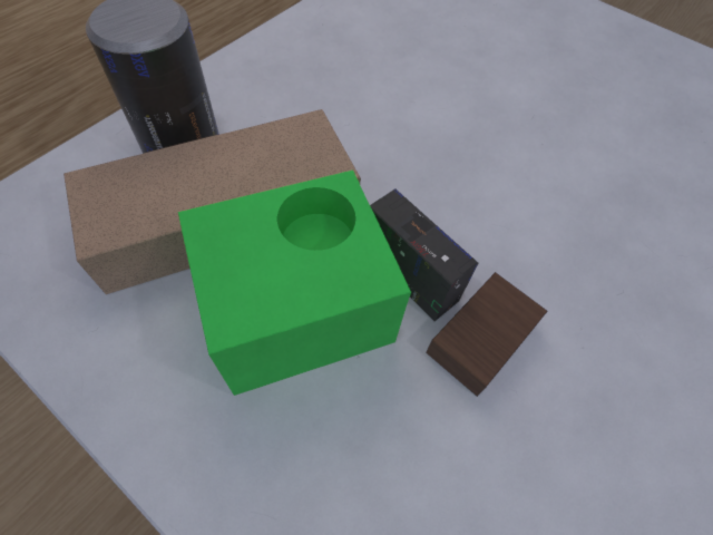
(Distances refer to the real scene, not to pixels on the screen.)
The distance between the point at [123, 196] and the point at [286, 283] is 15 centimeters.
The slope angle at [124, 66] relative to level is 90 deg.
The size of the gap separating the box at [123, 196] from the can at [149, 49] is 1 centimeter.
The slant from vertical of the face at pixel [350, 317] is 1 deg.
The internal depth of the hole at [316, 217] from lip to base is 3 centimeters.
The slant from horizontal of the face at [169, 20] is 1 deg.
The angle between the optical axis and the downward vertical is 31 deg.
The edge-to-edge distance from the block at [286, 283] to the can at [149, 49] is 10 centimeters.
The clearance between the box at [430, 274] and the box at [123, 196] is 3 centimeters.
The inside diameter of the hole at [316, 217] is 5 centimeters.
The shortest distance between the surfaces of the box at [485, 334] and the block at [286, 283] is 2 centimeters.
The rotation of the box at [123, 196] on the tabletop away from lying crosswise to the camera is 23 deg.
